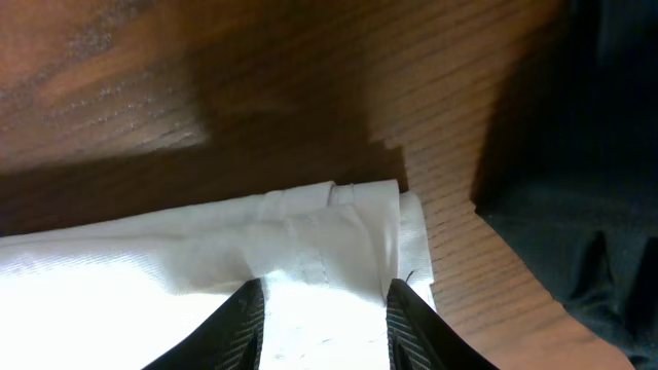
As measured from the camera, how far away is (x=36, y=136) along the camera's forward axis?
0.090 meters

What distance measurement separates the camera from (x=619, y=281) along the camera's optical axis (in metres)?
0.119

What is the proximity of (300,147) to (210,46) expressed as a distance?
0.119 feet

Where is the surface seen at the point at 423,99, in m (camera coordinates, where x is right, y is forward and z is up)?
(0.029, 0.098, 0.025)

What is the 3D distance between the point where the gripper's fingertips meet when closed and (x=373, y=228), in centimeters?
2.6

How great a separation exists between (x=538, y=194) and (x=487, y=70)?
1.51 inches

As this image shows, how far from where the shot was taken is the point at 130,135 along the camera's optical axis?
93 millimetres

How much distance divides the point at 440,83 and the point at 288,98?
1.74 inches

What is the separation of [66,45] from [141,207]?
0.155 feet

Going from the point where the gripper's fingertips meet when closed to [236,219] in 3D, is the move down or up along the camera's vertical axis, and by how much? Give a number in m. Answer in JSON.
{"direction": "up", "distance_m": 0.024}

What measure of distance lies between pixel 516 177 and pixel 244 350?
0.088 meters

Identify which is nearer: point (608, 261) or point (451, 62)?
point (451, 62)

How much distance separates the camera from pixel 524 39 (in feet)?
0.308

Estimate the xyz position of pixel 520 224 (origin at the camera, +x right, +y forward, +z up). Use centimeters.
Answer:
(6.6, 11.2, -1.4)

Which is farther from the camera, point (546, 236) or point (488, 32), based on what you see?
point (546, 236)

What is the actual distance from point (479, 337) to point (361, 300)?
83 millimetres

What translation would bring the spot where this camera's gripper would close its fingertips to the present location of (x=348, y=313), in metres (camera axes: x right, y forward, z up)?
(0.007, 0.010, -0.006)

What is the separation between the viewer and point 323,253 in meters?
0.099

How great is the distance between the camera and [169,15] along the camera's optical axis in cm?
8.2

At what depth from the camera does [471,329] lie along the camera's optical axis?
0.147m

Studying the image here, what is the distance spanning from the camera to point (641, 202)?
79 millimetres

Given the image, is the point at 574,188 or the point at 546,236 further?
the point at 546,236

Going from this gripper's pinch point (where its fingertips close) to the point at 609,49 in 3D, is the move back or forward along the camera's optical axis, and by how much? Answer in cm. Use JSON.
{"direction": "back", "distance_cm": 1.8}

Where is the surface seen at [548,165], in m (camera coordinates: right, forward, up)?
(0.061, 0.091, 0.005)

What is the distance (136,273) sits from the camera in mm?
102
